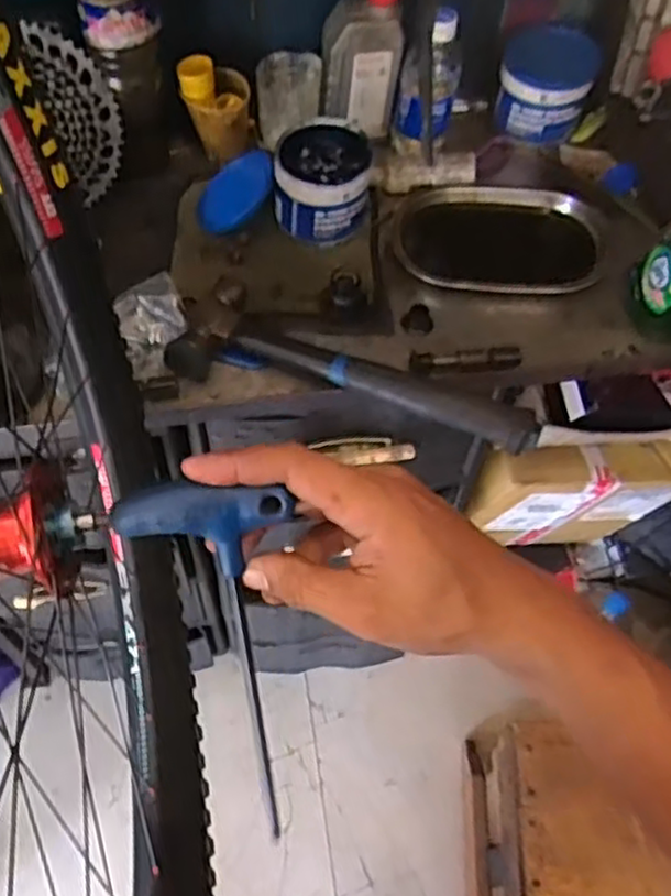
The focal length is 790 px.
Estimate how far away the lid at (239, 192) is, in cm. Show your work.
Endpoints: (271, 156), (202, 228)
Physical size ~ 11.1 cm
Size in pixels = sqrt((271 - 202)**2 + (228 - 156)**2) = 100 px
Depth = focal length * physical size / size in pixels = 790 * 11.1 / 100 = 87.7 cm
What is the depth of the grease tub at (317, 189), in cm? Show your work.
Endpoints: (322, 118), (322, 246)
Physical size ~ 13.6 cm
Size in pixels = 246 - 118 = 128 px
Depth = focal length * physical size / size in pixels = 790 * 13.6 / 128 = 83.9 cm
